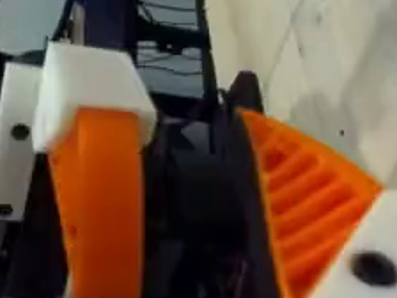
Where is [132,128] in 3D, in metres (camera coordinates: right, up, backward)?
(-0.021, 0.006, -0.205)

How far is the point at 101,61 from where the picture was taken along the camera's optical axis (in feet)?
0.795

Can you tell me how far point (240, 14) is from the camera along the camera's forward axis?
54.7 centimetres

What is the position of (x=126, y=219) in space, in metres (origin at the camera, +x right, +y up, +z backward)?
(-0.021, -0.021, -0.192)

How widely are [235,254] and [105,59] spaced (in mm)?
258

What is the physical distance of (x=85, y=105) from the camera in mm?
206

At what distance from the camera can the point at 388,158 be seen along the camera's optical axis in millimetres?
340

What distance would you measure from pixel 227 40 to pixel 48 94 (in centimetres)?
35.9

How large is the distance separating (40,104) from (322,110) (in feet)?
0.694

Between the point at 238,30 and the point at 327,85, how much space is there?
16.1 cm

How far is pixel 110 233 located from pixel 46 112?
59 millimetres

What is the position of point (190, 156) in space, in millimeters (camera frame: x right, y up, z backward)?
(-7, -5, -452)

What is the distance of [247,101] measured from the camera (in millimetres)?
490

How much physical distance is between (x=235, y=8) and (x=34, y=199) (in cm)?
33.2

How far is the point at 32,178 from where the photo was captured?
27.2 cm

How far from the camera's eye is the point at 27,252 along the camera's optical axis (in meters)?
0.288

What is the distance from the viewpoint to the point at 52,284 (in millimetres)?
300

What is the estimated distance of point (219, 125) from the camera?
21.27 inches
